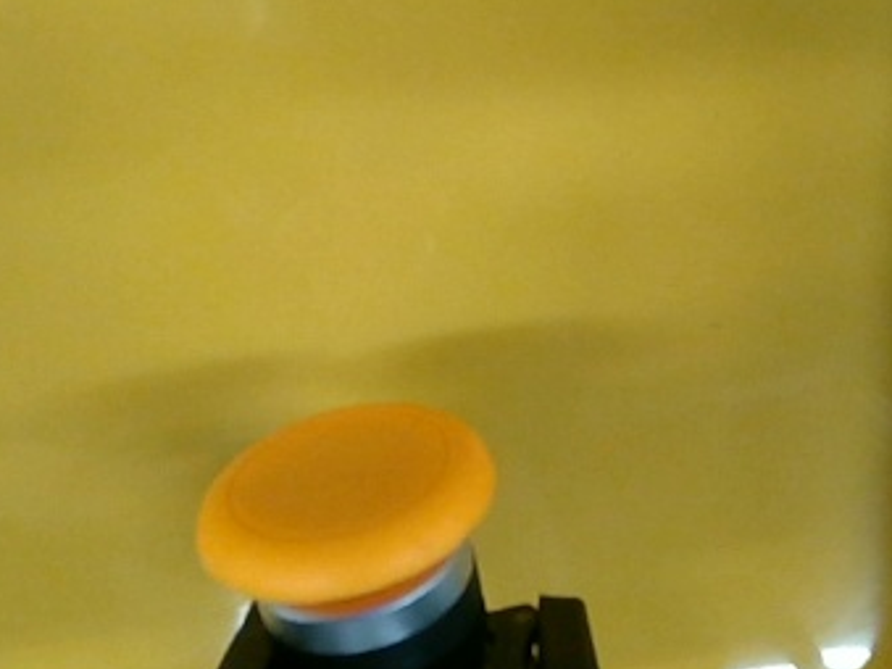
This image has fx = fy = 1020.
distance camera to the yellow tray at x=688, y=72: 166 mm.
breadth of the yellow button at x=356, y=501: 40 mm.
camera-to-yellow button at x=356, y=501 distance: 137 mm.
